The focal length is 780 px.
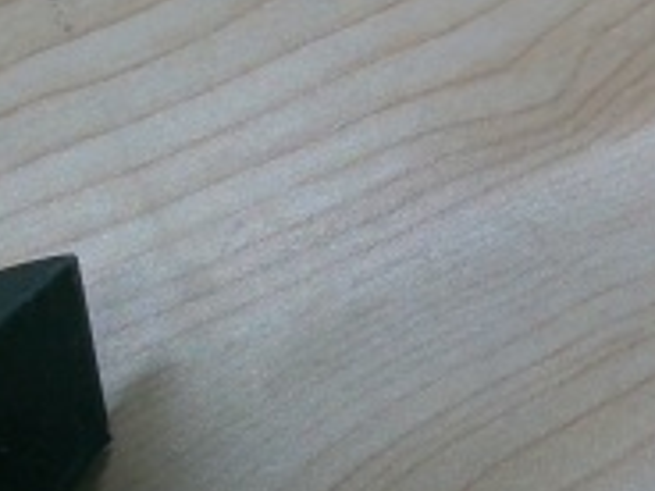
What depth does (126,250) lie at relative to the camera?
0.108 metres

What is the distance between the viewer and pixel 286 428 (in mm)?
95

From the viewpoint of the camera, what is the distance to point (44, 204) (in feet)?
0.369

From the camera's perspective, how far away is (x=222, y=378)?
9.9cm

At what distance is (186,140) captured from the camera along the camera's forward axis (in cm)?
11.5

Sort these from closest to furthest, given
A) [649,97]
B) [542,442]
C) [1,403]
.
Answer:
[1,403] < [542,442] < [649,97]

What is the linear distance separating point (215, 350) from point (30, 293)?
0.098 feet

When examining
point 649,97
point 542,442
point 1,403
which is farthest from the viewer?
point 649,97

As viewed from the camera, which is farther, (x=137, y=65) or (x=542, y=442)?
(x=137, y=65)

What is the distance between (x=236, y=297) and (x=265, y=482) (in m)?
0.025

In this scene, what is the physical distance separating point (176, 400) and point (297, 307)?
0.75 inches

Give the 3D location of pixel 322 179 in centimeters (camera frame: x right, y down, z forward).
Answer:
(0.0, -0.9, 11.0)

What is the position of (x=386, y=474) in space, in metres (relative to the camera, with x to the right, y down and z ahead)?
(0.007, 0.028, 0.091)

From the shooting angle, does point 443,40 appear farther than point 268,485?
Yes

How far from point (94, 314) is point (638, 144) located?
0.078 m

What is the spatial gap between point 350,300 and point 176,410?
0.026 meters

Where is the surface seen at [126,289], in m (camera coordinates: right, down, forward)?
(-0.026, 0.006, 0.106)

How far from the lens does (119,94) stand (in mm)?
120

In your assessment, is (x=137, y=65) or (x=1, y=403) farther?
(x=137, y=65)

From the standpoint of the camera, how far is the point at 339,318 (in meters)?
0.101

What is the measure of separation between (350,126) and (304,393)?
0.040 m

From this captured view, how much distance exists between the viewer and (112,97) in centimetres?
12.0

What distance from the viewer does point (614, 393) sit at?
92mm
